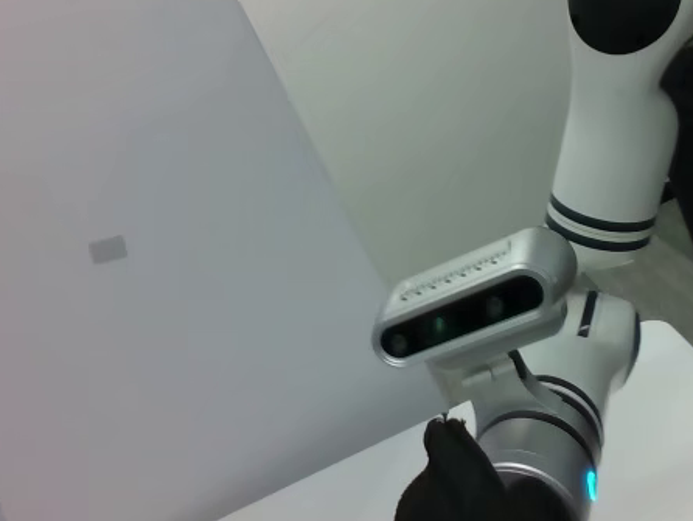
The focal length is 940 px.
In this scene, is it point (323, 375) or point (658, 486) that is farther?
point (323, 375)

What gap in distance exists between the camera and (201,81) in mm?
822

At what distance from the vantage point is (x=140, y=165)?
83.1 cm

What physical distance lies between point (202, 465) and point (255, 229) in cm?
23.0

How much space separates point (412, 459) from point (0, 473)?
372 mm

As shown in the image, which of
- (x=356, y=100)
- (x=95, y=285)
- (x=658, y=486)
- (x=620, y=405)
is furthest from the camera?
(x=356, y=100)

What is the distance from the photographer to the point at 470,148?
216.8 cm

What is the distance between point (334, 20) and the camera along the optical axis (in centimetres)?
201.5

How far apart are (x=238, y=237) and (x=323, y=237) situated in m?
0.078

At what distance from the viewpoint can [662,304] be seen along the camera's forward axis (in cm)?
237.5

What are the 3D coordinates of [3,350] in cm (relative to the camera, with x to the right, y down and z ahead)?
(-30.0, 7.9, 85.1)

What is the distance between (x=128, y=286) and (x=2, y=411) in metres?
0.157

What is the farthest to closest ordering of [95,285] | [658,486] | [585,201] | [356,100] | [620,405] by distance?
[356,100] > [95,285] > [620,405] > [658,486] > [585,201]

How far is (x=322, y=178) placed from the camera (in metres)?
0.859

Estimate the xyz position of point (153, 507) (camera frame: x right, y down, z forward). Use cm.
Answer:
(-18.0, 23.0, 90.3)

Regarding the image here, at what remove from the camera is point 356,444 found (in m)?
0.916

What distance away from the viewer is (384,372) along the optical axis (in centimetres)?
90.6

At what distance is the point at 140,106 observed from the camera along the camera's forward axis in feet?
2.689

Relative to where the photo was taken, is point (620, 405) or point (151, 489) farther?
point (151, 489)

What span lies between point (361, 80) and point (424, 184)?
11.08 inches

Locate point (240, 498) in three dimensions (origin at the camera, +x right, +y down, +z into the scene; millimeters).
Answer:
(-101, 226, 913)

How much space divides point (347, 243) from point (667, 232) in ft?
6.794

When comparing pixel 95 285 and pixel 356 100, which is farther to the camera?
pixel 356 100
